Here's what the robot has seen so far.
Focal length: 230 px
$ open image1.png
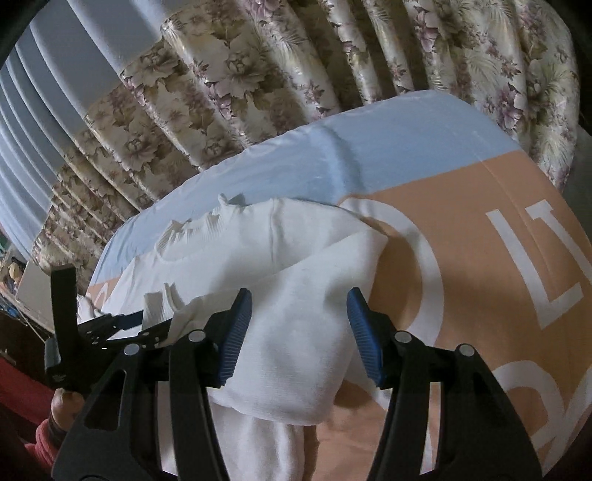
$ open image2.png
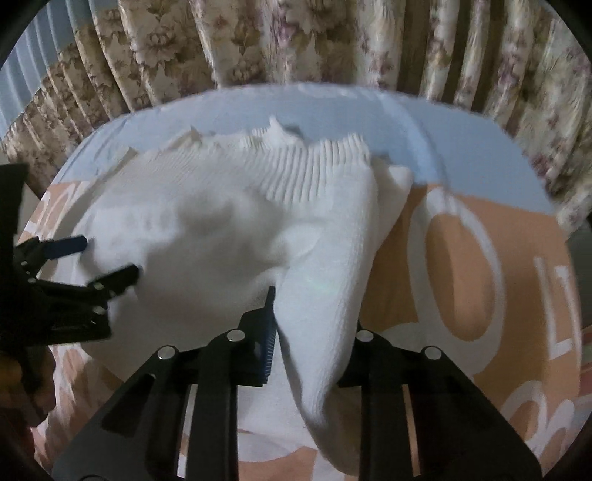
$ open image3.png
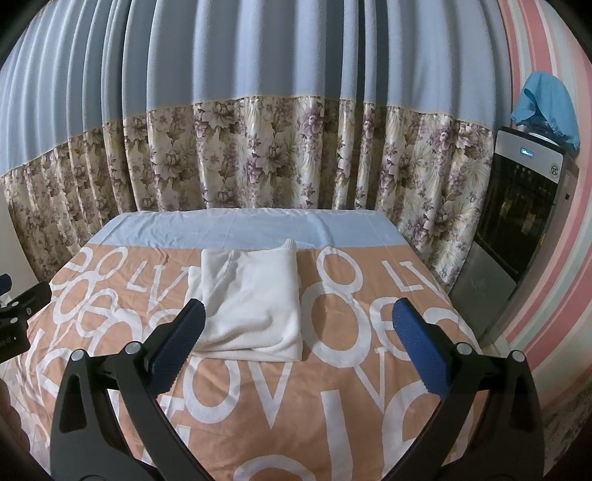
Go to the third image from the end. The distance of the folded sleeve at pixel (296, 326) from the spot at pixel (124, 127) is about 32.0 in.
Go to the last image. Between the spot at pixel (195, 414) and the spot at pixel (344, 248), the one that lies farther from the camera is the spot at pixel (344, 248).
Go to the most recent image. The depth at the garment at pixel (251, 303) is 15.0 in.
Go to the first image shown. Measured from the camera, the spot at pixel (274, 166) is 13.4 in away.
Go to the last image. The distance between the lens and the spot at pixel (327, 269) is 19.6 in.
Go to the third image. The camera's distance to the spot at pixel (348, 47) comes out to 23.9 in.
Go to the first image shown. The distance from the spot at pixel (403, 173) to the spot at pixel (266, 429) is 10.3 in.
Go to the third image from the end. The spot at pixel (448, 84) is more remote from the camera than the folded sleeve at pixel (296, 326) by 8.4 in.
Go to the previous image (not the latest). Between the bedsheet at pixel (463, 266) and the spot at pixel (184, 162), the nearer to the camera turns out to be the bedsheet at pixel (463, 266).
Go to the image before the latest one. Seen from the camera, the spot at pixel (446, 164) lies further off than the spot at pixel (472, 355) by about 3.8 in.
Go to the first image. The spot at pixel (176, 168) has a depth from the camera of 28.7 in.
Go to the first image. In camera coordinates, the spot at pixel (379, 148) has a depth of 10.0 in.
